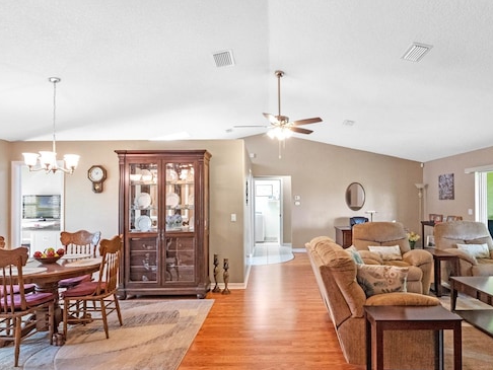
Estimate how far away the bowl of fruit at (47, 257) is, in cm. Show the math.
Opposite edges: (33, 257), (64, 254)
Actual size ≈ 31.0 cm
Size in pixels = √((64 − 33)² + (257 − 254)²) = 31 px
Focal length ≈ 330 px
Distance = focal length × actual size / size in pixels = 330 × 31.0 / 31 = 330.0 cm
